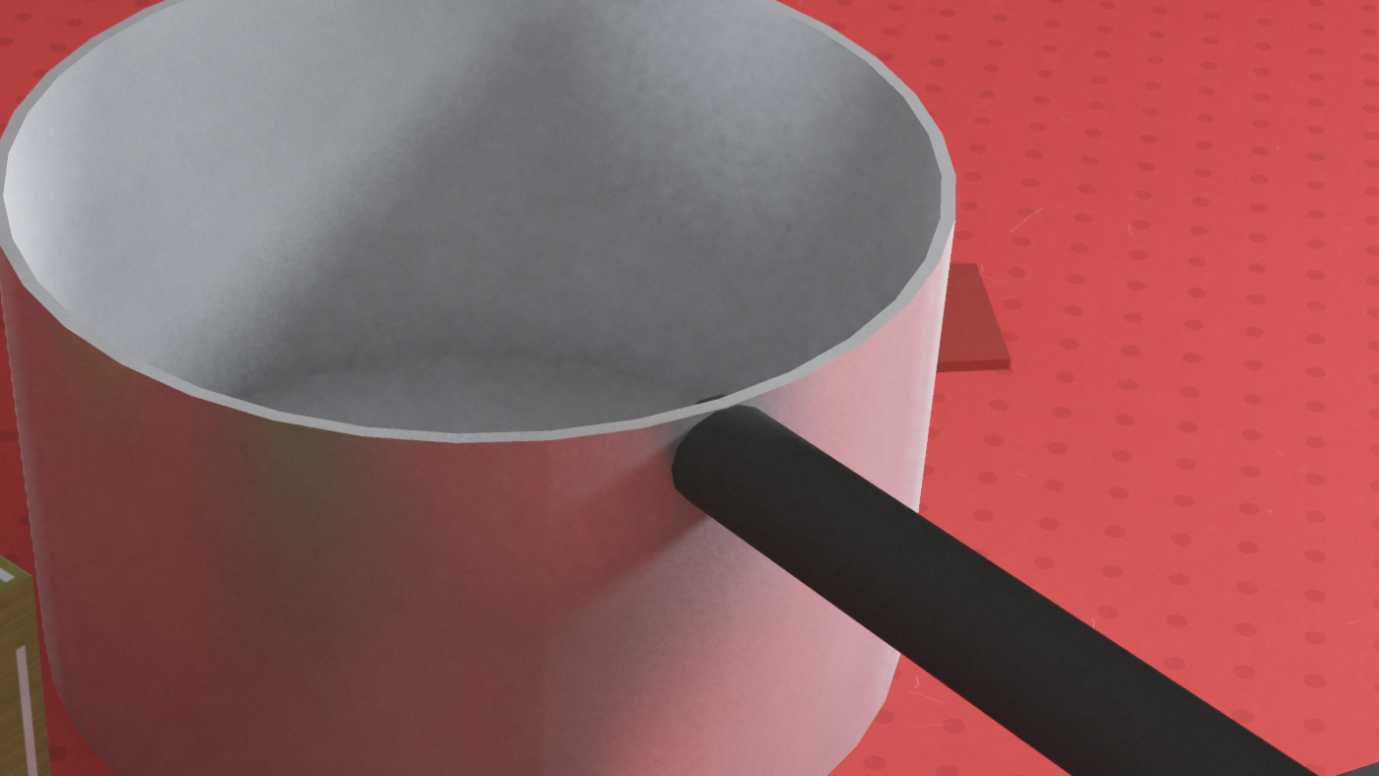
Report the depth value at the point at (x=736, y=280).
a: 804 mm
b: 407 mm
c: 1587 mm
a
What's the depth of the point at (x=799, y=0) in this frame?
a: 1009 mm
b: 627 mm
a
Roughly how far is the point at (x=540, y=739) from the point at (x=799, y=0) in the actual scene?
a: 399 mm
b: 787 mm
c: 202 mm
a
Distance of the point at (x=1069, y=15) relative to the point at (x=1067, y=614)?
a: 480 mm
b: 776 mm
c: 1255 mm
a
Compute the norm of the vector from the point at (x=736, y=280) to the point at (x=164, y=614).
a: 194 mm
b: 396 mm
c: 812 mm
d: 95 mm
a
